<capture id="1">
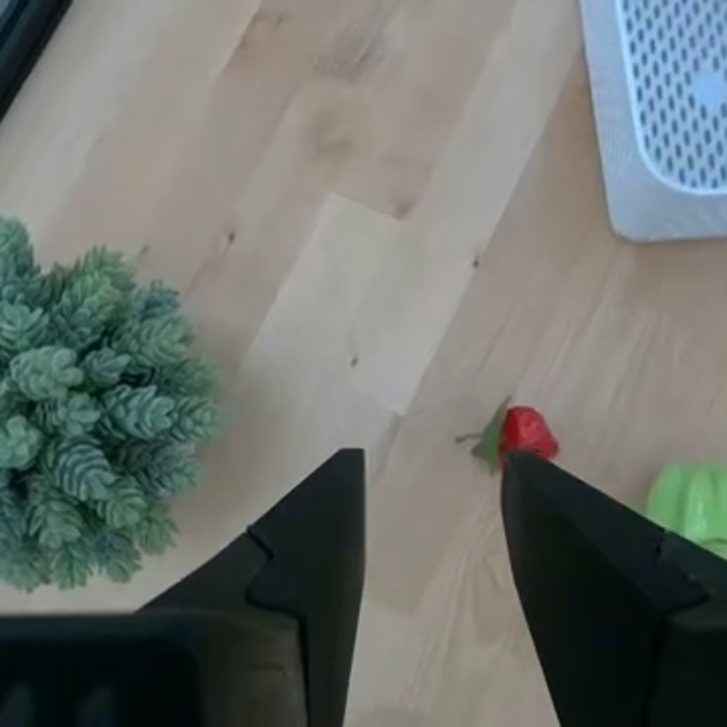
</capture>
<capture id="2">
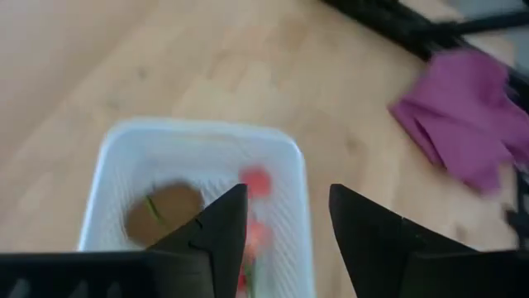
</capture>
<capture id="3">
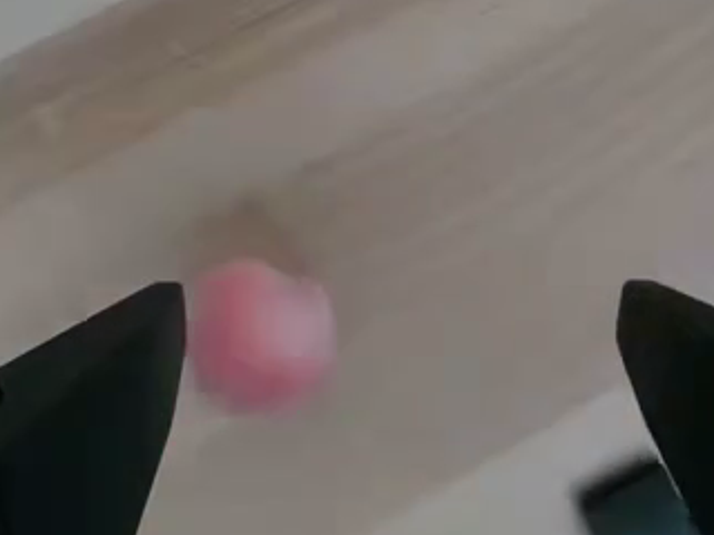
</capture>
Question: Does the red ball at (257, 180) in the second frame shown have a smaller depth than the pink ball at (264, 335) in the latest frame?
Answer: no

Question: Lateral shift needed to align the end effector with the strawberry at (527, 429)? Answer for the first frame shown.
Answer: right 6.1 cm

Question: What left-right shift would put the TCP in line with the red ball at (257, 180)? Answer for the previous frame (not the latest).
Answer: left 2.0 cm

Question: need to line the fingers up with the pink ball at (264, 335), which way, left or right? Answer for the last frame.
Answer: left

